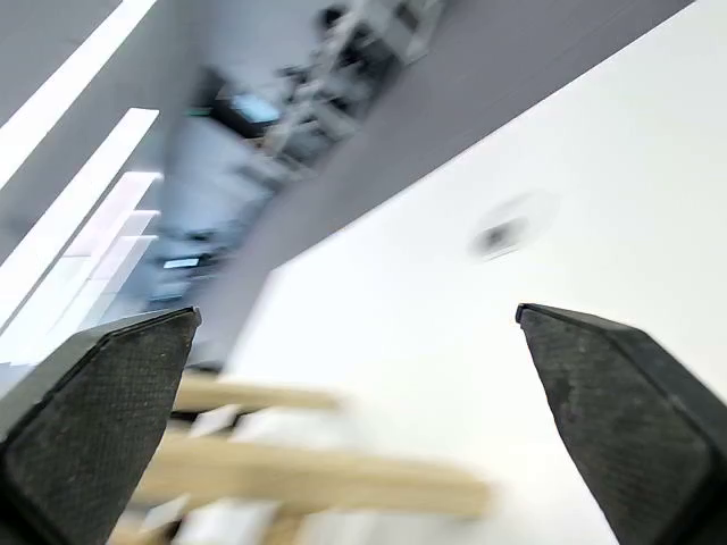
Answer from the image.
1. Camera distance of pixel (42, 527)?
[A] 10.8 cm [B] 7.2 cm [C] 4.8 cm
[C] 4.8 cm
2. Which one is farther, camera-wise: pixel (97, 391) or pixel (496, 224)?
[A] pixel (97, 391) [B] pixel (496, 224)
[B] pixel (496, 224)
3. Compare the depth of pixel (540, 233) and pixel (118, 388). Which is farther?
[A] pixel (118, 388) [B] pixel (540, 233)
[B] pixel (540, 233)
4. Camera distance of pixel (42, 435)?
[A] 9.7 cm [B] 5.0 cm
[B] 5.0 cm
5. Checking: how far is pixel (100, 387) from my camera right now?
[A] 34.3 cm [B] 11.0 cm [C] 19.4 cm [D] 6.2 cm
[D] 6.2 cm
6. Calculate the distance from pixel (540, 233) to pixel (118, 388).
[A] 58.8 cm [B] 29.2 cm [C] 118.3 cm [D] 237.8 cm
[B] 29.2 cm
